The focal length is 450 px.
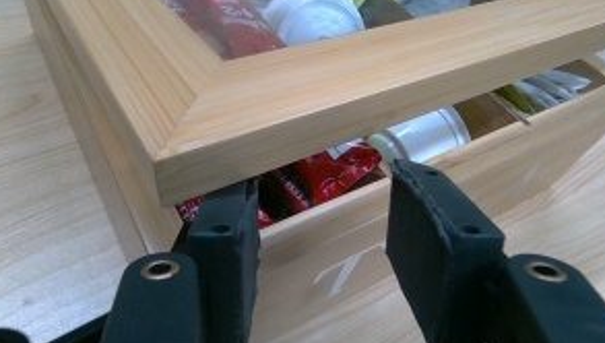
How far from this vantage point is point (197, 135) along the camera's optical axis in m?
0.08

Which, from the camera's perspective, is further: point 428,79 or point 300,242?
point 300,242

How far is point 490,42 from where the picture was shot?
0.388 feet

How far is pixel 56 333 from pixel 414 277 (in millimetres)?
144

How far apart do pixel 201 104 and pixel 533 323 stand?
0.06 m

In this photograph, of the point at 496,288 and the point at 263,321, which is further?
the point at 263,321

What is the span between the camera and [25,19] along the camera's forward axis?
26.9cm

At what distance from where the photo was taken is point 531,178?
0.22m

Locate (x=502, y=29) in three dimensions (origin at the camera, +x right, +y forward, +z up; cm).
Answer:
(5.6, 12.8, 4.0)

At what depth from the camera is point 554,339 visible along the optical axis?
0.183 ft

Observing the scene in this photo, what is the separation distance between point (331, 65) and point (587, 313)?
64 millimetres

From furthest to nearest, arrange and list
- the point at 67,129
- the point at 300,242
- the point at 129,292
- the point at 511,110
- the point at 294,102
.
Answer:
1. the point at 67,129
2. the point at 511,110
3. the point at 300,242
4. the point at 294,102
5. the point at 129,292

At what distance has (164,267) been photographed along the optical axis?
0.228 feet

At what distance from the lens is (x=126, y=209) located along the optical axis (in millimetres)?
160

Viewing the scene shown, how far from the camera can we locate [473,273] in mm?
74

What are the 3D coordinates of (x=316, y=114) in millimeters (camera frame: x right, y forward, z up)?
(3, 86, 11)

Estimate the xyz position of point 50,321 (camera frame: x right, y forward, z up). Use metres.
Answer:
(-0.097, 0.167, -0.058)

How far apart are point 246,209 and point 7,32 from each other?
260 millimetres

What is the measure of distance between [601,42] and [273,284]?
0.442 feet

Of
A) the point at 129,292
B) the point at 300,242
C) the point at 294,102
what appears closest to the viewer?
the point at 129,292

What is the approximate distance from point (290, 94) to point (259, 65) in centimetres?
1.2

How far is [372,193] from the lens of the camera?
5.56 inches

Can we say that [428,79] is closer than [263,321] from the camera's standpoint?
Yes
